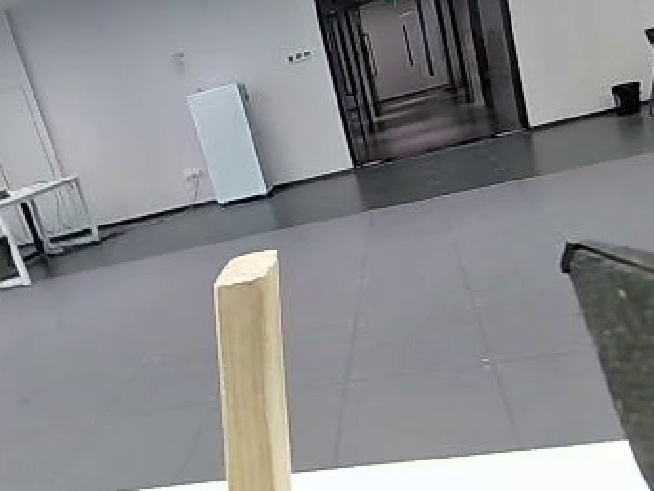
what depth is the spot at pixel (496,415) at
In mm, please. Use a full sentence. The estimated depth of the spot at pixel (496,415) from the camera is 1586 mm.
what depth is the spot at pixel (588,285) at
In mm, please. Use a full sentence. The estimated depth of the spot at pixel (588,285) from the camera is 92 mm.
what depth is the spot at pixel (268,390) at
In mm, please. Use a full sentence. The estimated depth of the spot at pixel (268,390) from the camera is 180 mm.
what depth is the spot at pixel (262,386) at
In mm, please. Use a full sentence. The estimated depth of the spot at pixel (262,386) from the camera is 177 mm.
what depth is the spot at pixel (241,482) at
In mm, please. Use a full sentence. The estimated depth of the spot at pixel (241,482) from the camera is 181 mm.
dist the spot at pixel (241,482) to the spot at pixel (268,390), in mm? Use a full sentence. Taking depth into account, the spot at pixel (241,482) and the spot at pixel (268,390) are 29 mm apart.
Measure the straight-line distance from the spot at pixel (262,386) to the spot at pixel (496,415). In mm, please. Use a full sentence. Taking depth into account, the spot at pixel (262,386) and the spot at pixel (496,415) are 1536 mm apart.
